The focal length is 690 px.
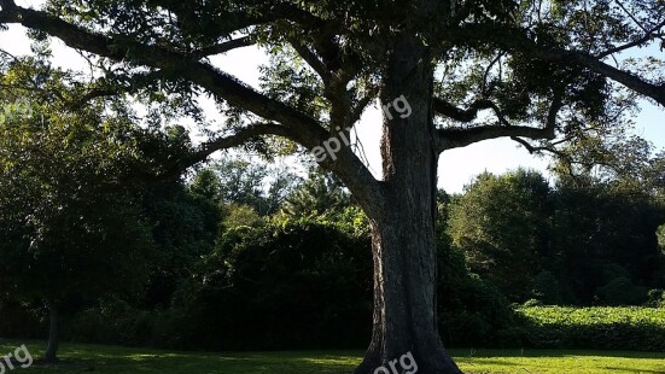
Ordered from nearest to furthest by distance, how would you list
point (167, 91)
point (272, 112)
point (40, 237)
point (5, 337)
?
point (167, 91)
point (272, 112)
point (40, 237)
point (5, 337)

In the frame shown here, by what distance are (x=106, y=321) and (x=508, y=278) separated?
3012 centimetres

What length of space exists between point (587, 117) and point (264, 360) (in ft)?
33.3

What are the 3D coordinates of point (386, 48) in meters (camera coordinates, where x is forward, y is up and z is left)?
(11.37, 2.30, -0.91)

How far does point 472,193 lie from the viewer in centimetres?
5037

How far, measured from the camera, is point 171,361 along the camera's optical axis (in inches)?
725

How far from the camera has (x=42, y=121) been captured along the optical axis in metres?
13.7

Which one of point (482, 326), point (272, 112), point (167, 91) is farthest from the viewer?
point (482, 326)

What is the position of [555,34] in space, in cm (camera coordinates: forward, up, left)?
(1366, 310, -453)

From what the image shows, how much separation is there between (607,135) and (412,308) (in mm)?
7189

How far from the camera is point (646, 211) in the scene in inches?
2131

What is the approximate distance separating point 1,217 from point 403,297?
10.4 m

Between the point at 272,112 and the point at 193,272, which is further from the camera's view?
the point at 193,272

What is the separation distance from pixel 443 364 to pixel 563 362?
5.83 m

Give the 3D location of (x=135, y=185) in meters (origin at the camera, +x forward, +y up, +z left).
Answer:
(13.28, 0.04, 3.70)

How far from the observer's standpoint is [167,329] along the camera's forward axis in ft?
75.3

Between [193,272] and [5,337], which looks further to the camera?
[5,337]

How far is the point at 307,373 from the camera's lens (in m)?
14.5

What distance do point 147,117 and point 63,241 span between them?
4.47m

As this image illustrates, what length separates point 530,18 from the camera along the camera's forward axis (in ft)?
45.6

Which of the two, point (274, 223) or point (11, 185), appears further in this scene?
point (274, 223)

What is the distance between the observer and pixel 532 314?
25.1m

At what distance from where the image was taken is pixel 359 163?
11733 millimetres
